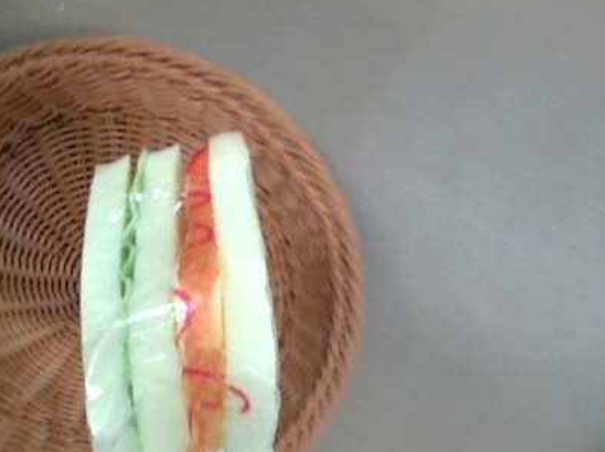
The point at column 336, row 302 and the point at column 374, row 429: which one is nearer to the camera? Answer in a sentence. Between the point at column 336, row 302 and the point at column 374, row 429, the one more in the foreground is the point at column 336, row 302.
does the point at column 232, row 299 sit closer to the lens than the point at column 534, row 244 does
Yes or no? yes
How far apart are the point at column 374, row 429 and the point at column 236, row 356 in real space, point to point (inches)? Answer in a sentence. A straight line from the point at column 374, row 429 to the point at column 236, row 356 would be 12.1 in long.
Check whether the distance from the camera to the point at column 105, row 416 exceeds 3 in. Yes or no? yes
